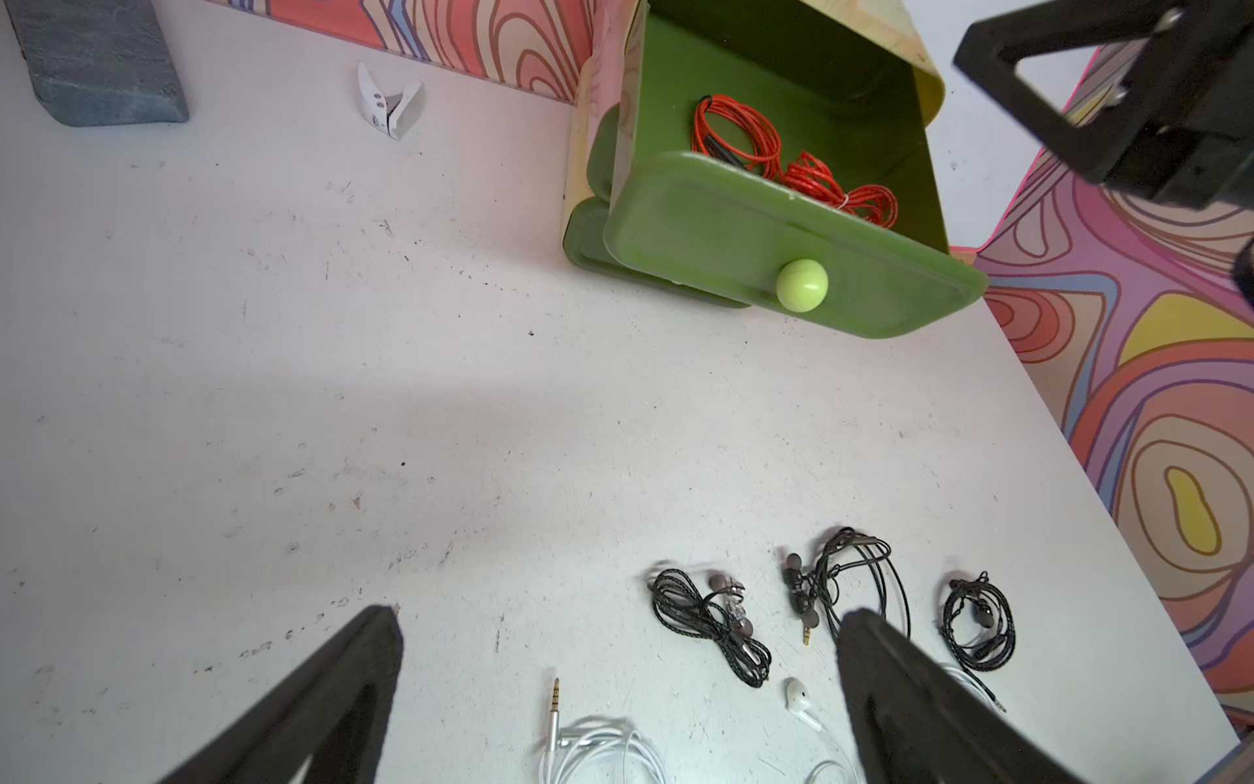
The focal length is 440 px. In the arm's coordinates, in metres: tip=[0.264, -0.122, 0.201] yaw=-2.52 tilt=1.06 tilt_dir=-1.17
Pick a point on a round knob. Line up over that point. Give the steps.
Round knob: pixel (803, 276)
Where the gripper would land: (506, 655)
Offset right in the image ~ 0.093 m
Offset up in the image ~ 0.141 m
Image right, in the arm's axes = (cos(yaw), sin(yaw)) = (cos(-2.52), sin(-2.52)) = (-0.813, -0.582)
Image up, in the arm's axes = (-sin(yaw), cos(yaw)) = (0.582, -0.813)
Move = offset right * image right + offset up * image up = 0.093 * (-0.813, -0.582) + 0.141 * (0.582, -0.813) = (0.006, -0.169) m
New position = tip + move = (0.264, -0.122) + (0.006, -0.169) = (0.270, -0.291) m
Distance to move = sqrt(0.006**2 + (-0.169)**2) = 0.169 m
Already lined up (within 0.02 m)? 0.169 >= 0.02, so no
